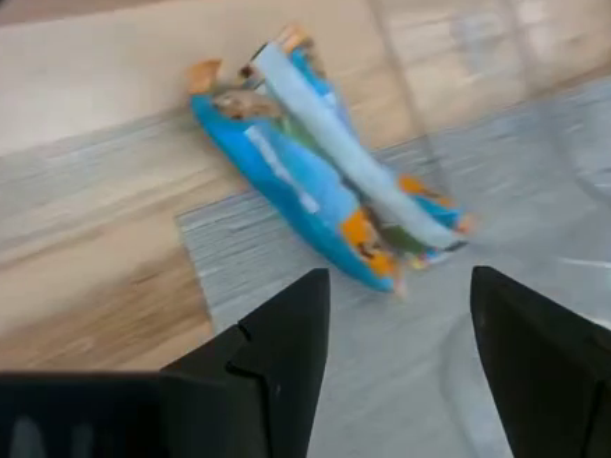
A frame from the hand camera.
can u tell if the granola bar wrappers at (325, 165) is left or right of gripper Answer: left
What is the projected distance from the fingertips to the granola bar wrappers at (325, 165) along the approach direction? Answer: about 10.2 centimetres
